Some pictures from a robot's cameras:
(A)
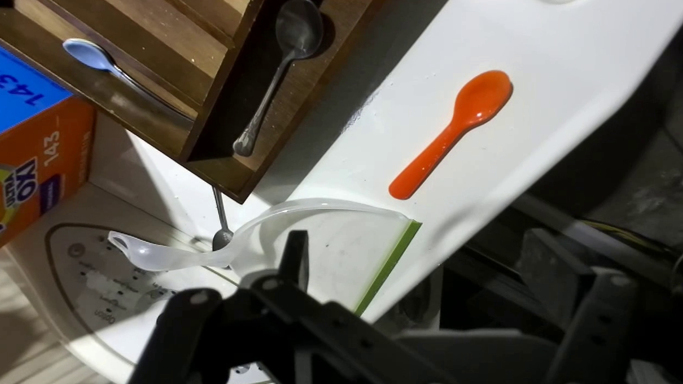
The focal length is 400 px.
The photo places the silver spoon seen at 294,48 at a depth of 33.2 centimeters.
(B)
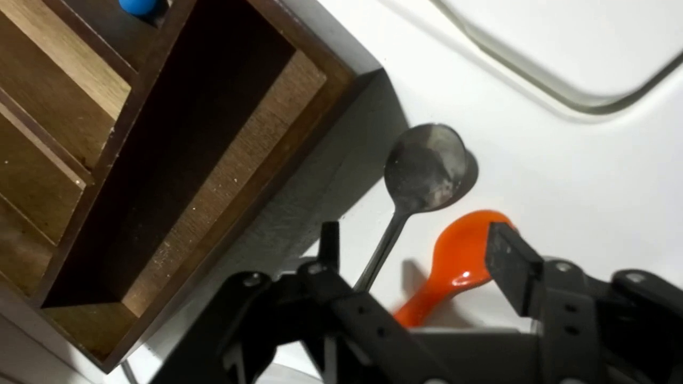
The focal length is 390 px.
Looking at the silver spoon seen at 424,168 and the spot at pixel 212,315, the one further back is the silver spoon seen at 424,168.
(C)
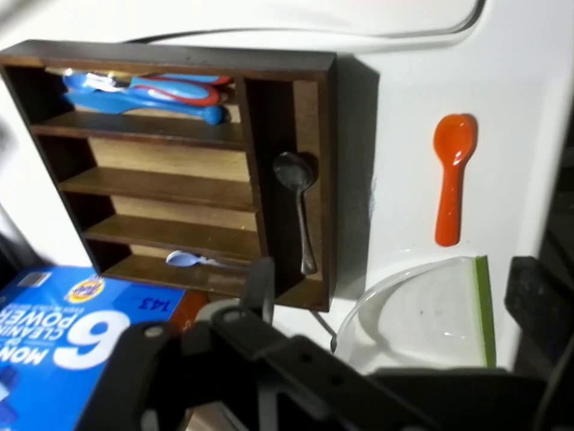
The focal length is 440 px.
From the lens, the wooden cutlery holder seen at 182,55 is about 38.8 centimeters away.
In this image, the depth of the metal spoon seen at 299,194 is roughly 46.3 centimeters.
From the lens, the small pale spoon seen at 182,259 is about 56.9 centimeters away.
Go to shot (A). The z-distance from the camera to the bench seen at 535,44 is 29.9 centimeters.
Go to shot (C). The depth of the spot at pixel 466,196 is 42.4 centimeters.
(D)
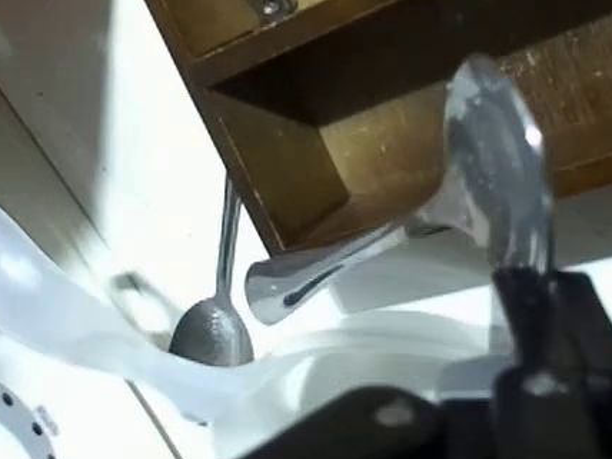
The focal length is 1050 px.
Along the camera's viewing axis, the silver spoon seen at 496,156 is 18.2 centimeters out.
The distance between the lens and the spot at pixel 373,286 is 40.3 centimeters.
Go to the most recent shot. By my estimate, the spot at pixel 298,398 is 42.5 centimeters from the camera.
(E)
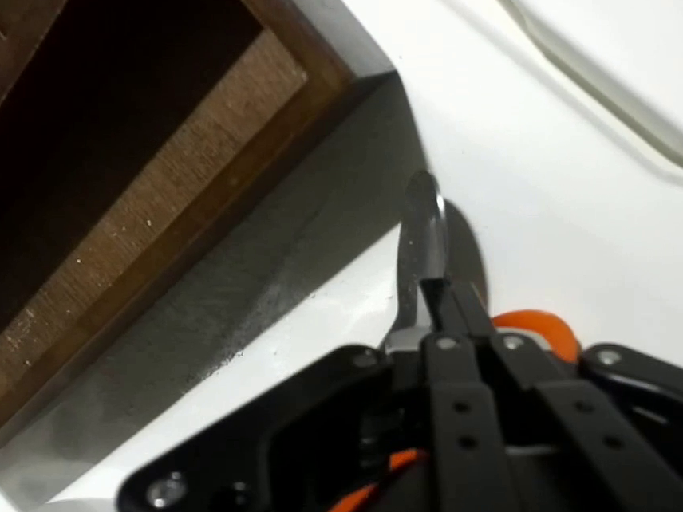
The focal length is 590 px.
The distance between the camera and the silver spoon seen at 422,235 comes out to 17.8 centimeters.
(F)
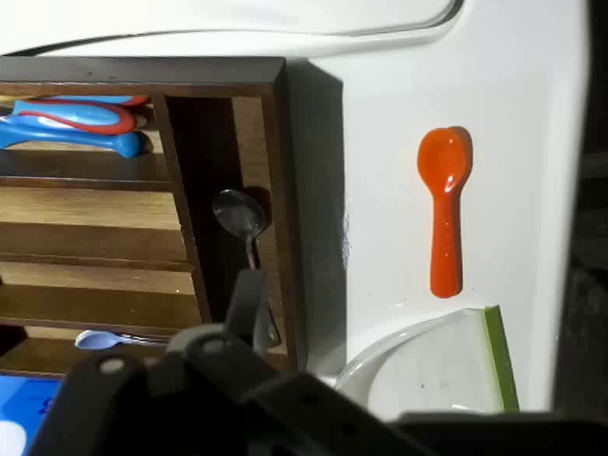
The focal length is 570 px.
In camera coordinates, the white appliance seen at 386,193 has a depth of 42.9 centimeters.
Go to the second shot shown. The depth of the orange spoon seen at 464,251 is 20.6 centimeters.
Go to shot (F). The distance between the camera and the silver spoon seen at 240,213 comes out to 42.8 centimeters.
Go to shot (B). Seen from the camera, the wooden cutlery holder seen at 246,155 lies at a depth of 23.0 centimeters.
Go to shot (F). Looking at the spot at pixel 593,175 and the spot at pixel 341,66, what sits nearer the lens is the spot at pixel 341,66.
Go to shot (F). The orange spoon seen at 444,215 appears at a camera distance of 41.7 centimeters.
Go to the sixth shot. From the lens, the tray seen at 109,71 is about 36.8 centimeters away.
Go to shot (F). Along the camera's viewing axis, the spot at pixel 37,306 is 50.7 centimeters out.
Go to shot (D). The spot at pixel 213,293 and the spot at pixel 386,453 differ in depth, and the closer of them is the spot at pixel 386,453.
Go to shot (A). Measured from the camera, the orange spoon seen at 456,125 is 34.1 centimeters away.
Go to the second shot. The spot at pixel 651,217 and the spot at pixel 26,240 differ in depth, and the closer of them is the spot at pixel 651,217.
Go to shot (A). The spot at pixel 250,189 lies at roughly 38.9 centimeters from the camera.
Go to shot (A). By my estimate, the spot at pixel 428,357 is 8.6 centimeters from the camera.
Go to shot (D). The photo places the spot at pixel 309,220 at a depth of 36.2 centimeters.
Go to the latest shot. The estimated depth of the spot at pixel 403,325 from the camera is 50.3 centimeters.
